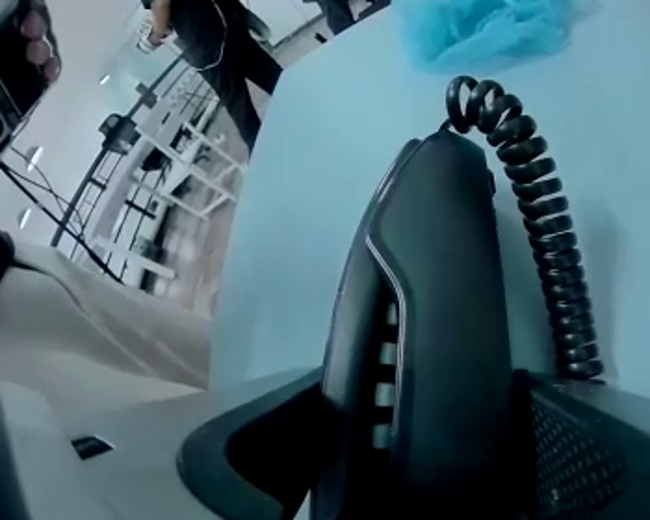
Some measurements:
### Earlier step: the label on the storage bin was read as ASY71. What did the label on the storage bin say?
The storage bin's label said ASY71.

### Could you check if the dark handset seen at (416,370) is closer to the camera than 46 mm? Return a boolean.
False

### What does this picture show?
A dark handset with a cord is seen up close over a pale surface, with crumpled blue material near the top and a person in dark clothes in the background.

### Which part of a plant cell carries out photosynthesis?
The chloroplast

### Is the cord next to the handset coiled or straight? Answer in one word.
Coiled

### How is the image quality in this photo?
The image is somewhat soft and grainy, with a cool bluish tint.

